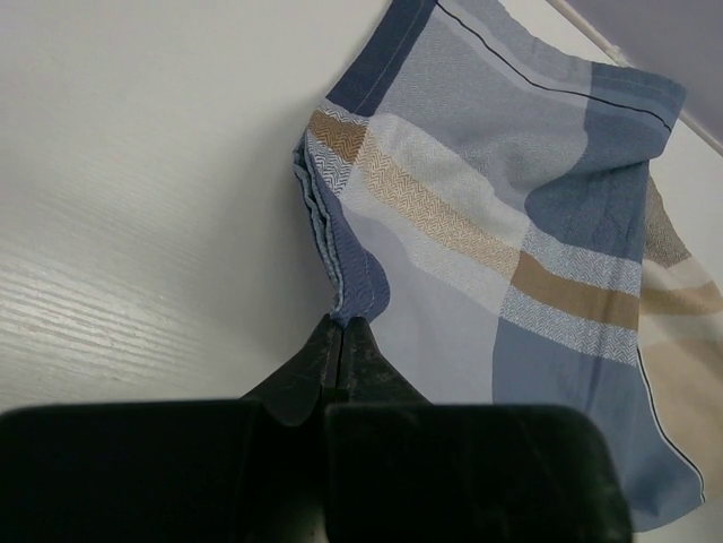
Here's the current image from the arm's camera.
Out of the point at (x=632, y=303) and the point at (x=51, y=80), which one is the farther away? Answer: point at (x=632, y=303)
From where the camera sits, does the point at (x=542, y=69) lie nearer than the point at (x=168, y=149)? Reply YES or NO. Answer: NO
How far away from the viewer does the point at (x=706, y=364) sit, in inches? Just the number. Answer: 15.1
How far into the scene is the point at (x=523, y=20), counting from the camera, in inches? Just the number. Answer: 16.4
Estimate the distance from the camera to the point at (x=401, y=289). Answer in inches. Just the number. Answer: 10.2
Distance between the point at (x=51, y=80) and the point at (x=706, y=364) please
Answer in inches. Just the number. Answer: 20.2
